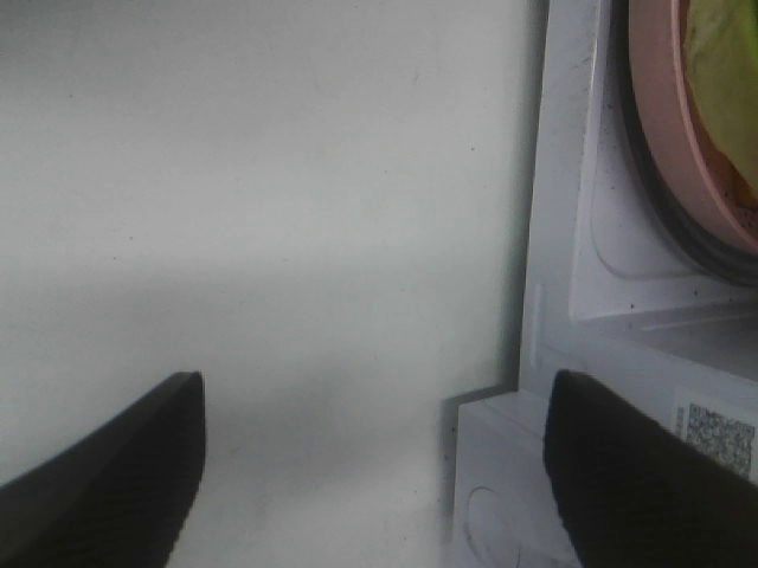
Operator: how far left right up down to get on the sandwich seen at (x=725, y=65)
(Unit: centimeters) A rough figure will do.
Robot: right by 14 cm, up by 6 cm
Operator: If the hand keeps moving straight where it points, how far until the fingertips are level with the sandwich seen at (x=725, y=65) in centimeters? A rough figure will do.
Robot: roughly 15 cm
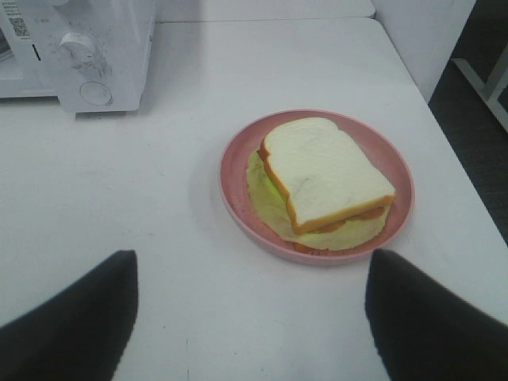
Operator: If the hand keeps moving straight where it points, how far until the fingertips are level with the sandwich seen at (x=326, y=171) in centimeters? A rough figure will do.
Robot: roughly 28 cm
